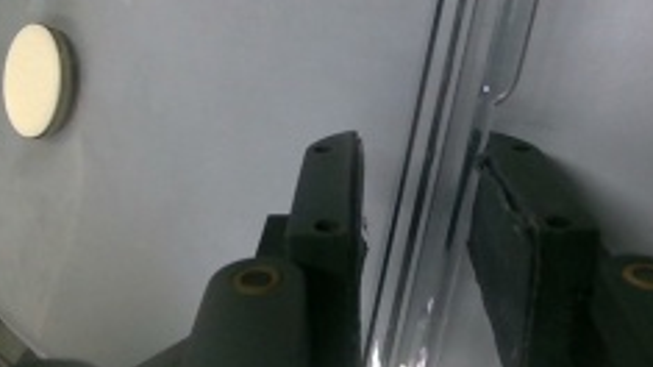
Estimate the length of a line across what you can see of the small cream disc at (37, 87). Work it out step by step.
Actual span ≈ 3.3 cm
Opposite edges: (37, 26), (37, 137)
Span in the image = 137 − 26 = 111 px
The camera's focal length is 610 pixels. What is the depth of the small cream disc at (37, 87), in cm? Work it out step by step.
Depth = focal length × actual span / span in the image = 610 × 3.3 / 111 = 18.1 cm
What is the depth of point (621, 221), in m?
0.09
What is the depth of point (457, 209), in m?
0.09
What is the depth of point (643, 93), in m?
0.09
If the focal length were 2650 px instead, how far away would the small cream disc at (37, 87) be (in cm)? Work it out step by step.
Depth = focal length × actual span / span in the image = 2650 × 3.3 / 111 = 78.8 cm
